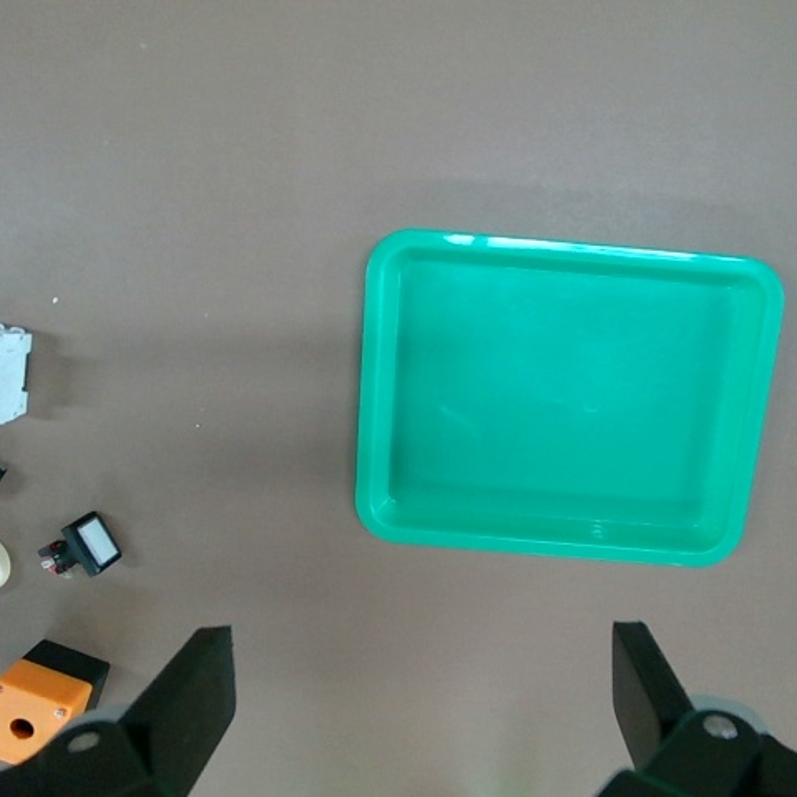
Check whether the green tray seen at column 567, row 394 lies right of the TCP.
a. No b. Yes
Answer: b.
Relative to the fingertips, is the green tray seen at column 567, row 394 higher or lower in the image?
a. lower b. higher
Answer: b.
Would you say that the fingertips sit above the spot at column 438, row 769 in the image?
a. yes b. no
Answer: a.
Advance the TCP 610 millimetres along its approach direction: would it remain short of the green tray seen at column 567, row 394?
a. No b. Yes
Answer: a.
